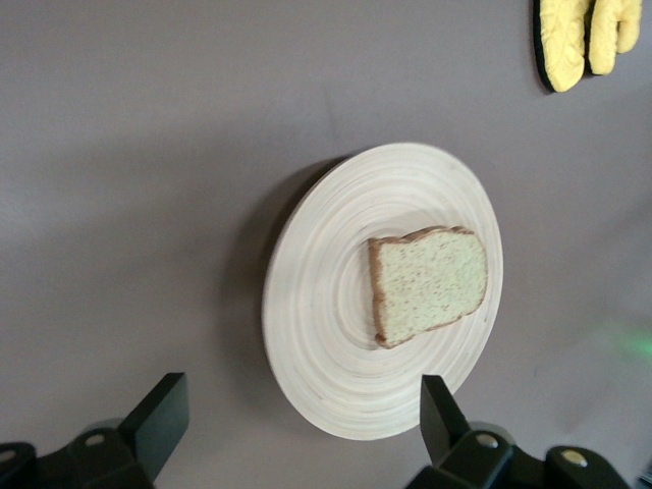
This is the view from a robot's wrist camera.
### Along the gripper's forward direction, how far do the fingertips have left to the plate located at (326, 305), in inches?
8.6

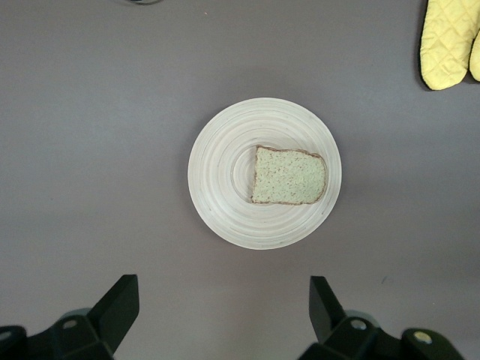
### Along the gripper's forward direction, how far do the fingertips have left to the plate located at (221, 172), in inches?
16.9

